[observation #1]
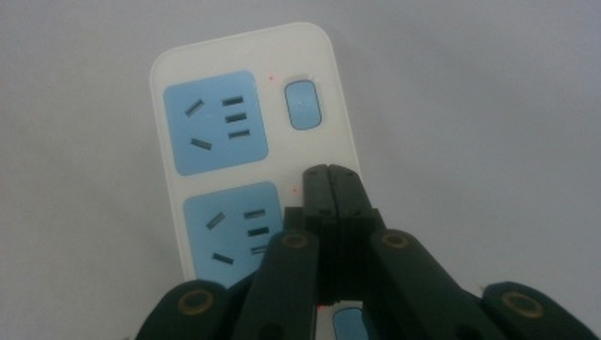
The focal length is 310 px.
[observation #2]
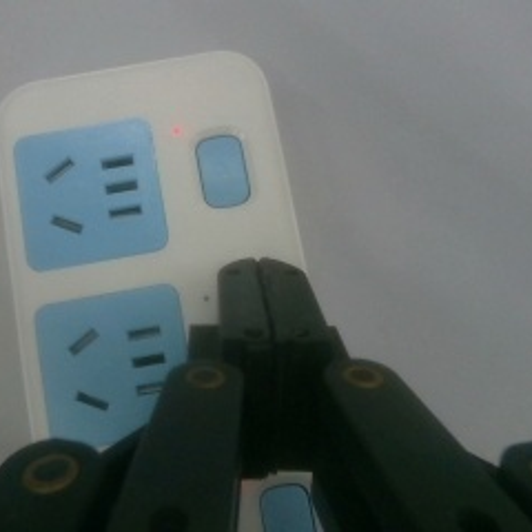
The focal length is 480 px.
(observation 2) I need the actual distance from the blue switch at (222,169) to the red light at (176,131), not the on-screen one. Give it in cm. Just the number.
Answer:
1.5
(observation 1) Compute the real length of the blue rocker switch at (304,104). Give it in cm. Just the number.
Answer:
1.8
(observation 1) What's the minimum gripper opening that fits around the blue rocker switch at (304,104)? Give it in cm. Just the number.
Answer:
1.1
